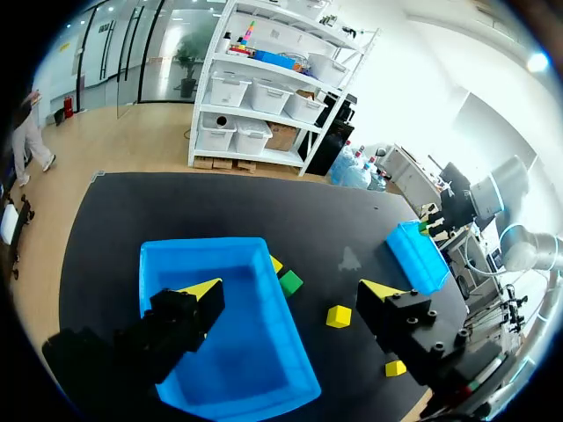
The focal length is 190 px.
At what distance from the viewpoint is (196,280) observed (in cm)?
23.7

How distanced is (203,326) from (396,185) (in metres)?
3.460

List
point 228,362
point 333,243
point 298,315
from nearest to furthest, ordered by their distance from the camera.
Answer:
point 228,362 < point 298,315 < point 333,243

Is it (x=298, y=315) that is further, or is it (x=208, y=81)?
(x=208, y=81)

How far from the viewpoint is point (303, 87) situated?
5.021 feet

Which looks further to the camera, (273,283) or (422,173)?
(422,173)

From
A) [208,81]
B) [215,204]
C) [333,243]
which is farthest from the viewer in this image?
[208,81]

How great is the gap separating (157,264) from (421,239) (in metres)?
0.708

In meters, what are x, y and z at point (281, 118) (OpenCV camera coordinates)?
(-0.071, -0.764, 1.325)

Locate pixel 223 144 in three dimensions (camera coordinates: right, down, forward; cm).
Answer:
(-53.7, -57.0, 136.2)

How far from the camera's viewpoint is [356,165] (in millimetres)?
1746

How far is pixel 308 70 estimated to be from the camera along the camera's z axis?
1.189 m

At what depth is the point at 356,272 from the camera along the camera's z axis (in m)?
0.374

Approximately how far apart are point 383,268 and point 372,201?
28.8cm

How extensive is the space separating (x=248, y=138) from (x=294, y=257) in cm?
130.9

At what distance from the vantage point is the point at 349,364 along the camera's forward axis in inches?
8.93

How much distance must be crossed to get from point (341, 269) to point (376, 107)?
8.641 ft

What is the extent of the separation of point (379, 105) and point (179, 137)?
2.596 metres

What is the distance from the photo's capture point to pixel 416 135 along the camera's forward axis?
2.564 meters

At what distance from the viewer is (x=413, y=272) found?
1.339 ft

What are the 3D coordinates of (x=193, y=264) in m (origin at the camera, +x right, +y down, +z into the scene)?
(-0.138, 0.070, 0.231)

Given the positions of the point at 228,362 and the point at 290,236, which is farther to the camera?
the point at 290,236

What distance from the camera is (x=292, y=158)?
1.765 metres
